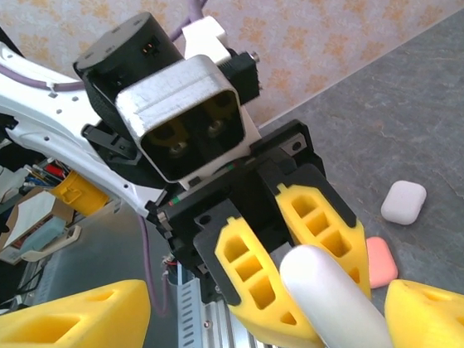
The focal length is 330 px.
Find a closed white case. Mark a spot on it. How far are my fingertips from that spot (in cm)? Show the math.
Where the fingertips would meet: at (267, 294), depth ≈ 9.3 cm
Closed white case: at (403, 202), depth ≈ 40.5 cm
Ahead = object depth - fingertip depth = 40.5 - 9.3 = 31.2 cm
Right of the fingertips ≈ 17.3 cm
Down from the fingertips ≈ 0.2 cm
Distance = sqrt(ahead^2 + right^2 + down^2) = sqrt(31.2^2 + 17.3^2 + 0.2^2) = 35.7 cm
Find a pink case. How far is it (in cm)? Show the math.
Location: (379, 263)
Edge pixels: (380, 238), (384, 285)
Span in pixels = sqrt((384 - 380)^2 + (285 - 238)^2) = 47 px
Physical span ≈ 5.5 cm
Distance from the camera = focal length * physical span / span in pixels = 330 * 5.5 / 47 = 38.6 cm
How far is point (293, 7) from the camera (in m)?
0.638
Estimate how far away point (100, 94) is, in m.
0.192
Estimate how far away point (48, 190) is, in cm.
75.3
